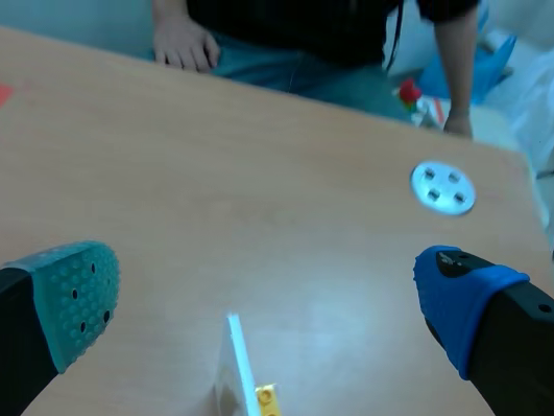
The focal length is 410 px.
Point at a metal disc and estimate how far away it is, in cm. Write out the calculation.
Location: (440, 185)
Endpoints: (412, 172), (473, 203)
Apparent size = √((473 − 412)² + (203 − 172)²) = 68 px
Actual size ≈ 7.6 cm
Distance from the camera = focal length × actual size ÷ apparent size = 410 × 7.6 ÷ 68 = 45.8 cm
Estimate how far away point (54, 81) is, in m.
0.425
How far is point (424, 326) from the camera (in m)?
0.357
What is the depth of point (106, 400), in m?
0.274
